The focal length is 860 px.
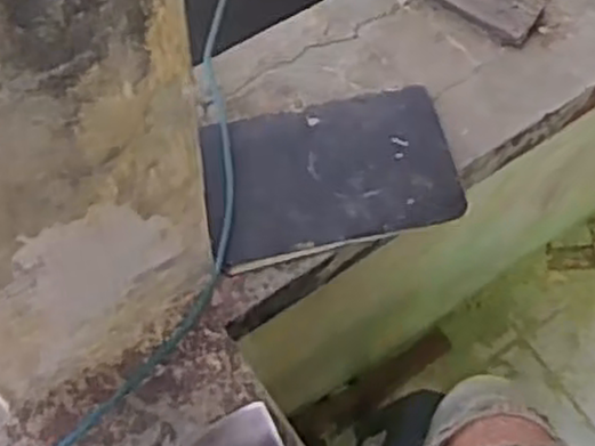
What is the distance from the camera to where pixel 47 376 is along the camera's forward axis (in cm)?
66.8

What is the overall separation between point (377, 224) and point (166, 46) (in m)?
0.36

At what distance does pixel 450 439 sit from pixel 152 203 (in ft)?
1.06

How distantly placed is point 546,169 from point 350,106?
0.64 metres

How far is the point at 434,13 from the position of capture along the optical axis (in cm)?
83.8

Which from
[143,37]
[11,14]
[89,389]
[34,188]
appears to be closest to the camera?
[11,14]

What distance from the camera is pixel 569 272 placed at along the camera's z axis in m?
1.72

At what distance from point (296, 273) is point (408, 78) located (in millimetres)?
223

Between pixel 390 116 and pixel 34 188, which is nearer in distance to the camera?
pixel 34 188

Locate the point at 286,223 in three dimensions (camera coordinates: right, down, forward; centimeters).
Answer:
(-1.0, 0.0, 73.5)

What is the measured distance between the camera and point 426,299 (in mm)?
1410

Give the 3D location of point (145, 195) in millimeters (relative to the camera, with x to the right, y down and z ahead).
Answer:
(-94, -17, 533)

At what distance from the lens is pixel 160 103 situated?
18.33 inches

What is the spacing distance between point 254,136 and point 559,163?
2.338 ft

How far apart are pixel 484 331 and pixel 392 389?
8.37 inches

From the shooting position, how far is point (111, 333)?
678 millimetres

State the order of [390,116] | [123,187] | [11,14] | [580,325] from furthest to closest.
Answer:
[580,325] → [390,116] → [123,187] → [11,14]

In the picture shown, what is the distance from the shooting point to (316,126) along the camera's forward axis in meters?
0.77

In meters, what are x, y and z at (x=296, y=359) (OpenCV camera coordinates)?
(-0.002, 0.198, 1.246)

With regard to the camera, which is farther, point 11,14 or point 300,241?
point 300,241

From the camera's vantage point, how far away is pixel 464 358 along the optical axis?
5.483ft

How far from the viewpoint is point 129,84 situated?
0.43m

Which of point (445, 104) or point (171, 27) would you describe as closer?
point (171, 27)
